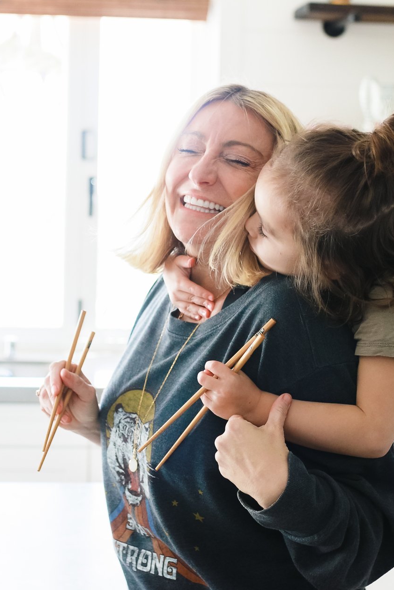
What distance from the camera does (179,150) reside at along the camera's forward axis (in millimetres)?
1403

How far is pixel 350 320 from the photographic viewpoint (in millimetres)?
1202

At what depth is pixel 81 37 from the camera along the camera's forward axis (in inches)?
144

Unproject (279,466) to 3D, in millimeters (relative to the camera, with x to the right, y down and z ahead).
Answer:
(89, 186, 1064)

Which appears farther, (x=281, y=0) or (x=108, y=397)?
(x=281, y=0)

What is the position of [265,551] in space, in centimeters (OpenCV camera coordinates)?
(8, 31, 119)

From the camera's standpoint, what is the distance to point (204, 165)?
1.33 m

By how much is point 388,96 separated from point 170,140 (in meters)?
2.10

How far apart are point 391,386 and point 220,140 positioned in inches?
16.4

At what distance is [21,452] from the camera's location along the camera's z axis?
3.10 meters

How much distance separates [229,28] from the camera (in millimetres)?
3490

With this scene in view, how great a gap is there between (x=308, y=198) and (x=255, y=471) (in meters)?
0.34

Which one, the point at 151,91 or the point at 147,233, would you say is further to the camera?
the point at 151,91

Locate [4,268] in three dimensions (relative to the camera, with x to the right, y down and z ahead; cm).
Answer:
(-74, -10, 372)

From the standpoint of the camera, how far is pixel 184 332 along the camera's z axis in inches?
52.3

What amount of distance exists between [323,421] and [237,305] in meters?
0.21

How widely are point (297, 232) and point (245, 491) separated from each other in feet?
1.06

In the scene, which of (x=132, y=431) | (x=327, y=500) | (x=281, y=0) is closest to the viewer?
(x=327, y=500)

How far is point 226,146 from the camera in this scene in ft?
4.42

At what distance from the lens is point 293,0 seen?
3.52m

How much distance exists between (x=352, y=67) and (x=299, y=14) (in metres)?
0.30

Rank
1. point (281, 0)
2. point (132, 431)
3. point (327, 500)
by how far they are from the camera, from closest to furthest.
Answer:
point (327, 500) < point (132, 431) < point (281, 0)
